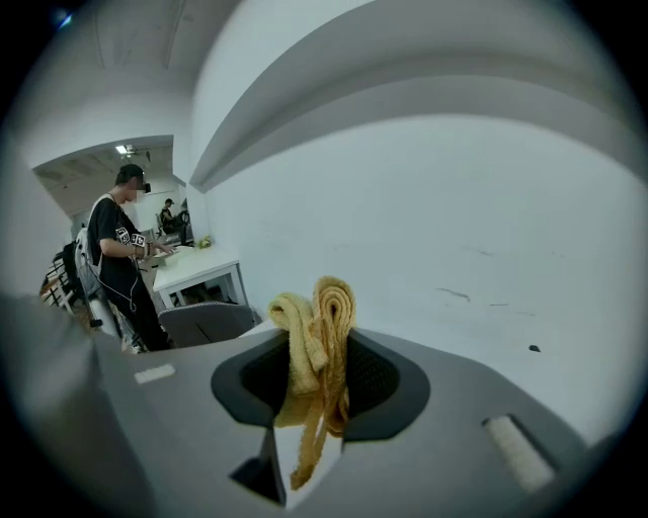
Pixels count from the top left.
<question>Need to know how much deeper the point at (x=308, y=158) is than the cloth near (x=315, y=324). Reply in plain English.</question>
<answer>The extra depth of the point at (x=308, y=158) over the cloth near (x=315, y=324) is 33.0cm.</answer>
<question>Depth reading at the point at (x=347, y=351)? Reply in plain English.</question>
<answer>The point at (x=347, y=351) appears at a camera distance of 9.0cm.</answer>
<question>How far back from the lens is the point at (x=462, y=202)? Reply in plain English.</question>
<answer>The point at (x=462, y=202) is at a depth of 21.2cm.</answer>
<question>Distance, the point at (x=213, y=163) to the cloth near (x=315, y=324)? Reply in plain English.</question>
<answer>The distance separating the point at (x=213, y=163) and the cloth near (x=315, y=324) is roughly 132.7cm.</answer>
<question>The point at (x=382, y=276) — depth? Reply in plain English.</question>
<answer>Relative to the camera, the point at (x=382, y=276) sits at a depth of 35.8cm.</answer>
<question>Distance from camera: which is greater, the point at (x=236, y=316) or the point at (x=462, y=258)? Reply in plain English.</question>
<answer>Between the point at (x=236, y=316) and the point at (x=462, y=258), the one lying at greater depth is the point at (x=236, y=316).</answer>
<question>How far is it from the point at (x=347, y=351) over to the point at (x=462, y=258)? Reply in plain English.</question>
<answer>A straight line from the point at (x=347, y=351) to the point at (x=462, y=258) would be 29.3cm long.</answer>
<question>How far is the point at (x=213, y=163) from where the picture was taken? Reply in plain English.</question>
<answer>The point at (x=213, y=163) appears at a camera distance of 86.8cm.</answer>
